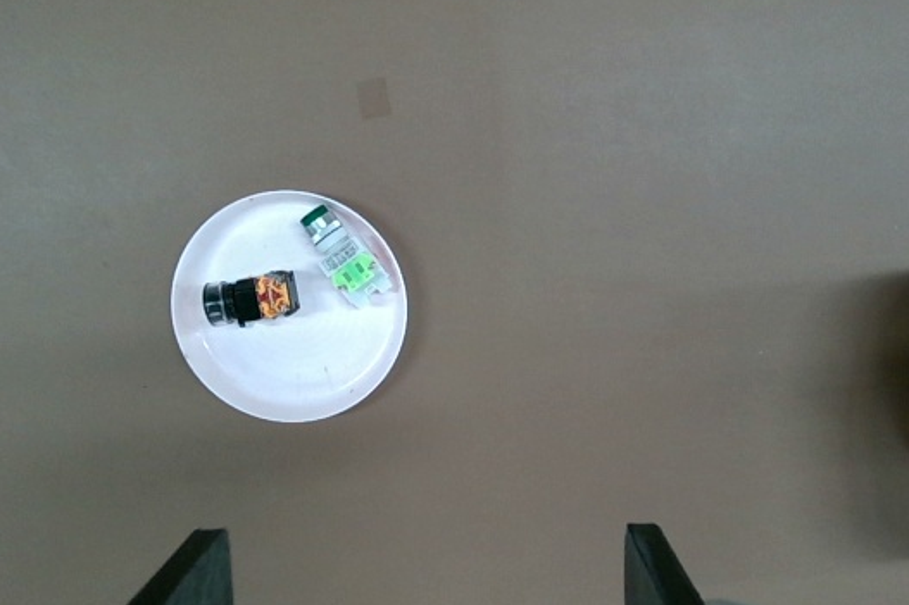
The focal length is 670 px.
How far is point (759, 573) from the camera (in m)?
0.581
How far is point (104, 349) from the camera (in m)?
0.544
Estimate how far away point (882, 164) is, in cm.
54.1
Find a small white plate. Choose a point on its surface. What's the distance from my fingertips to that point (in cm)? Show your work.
Where the fingertips would meet: pixel (432, 541), depth ≈ 16.4 cm
Small white plate: pixel (306, 366), depth ≈ 54.8 cm
Ahead = object depth − fingertip depth = 54.8 − 16.4 = 38.4 cm
Right of the fingertips ≈ -12.8 cm
Down from the fingertips ≈ 0.2 cm
Straight-line distance = √(ahead² + right² + down²) = √(38.4² + (-12.8)² + 0.2²) = 40.5 cm
